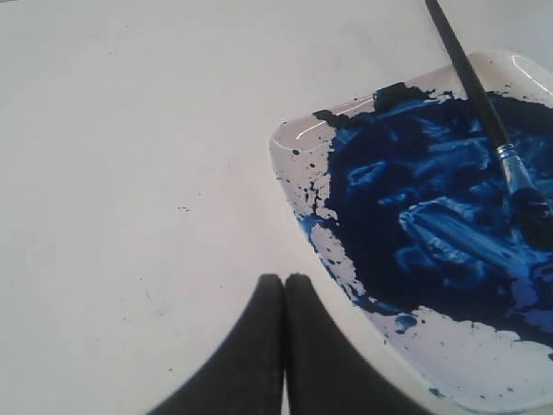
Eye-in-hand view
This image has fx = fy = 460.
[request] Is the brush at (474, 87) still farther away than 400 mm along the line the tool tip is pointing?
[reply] no
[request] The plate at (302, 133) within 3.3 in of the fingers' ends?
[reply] no
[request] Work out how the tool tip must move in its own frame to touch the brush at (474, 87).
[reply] Go 13.8 cm to the right, 2.3 cm up and 23.1 cm forward.
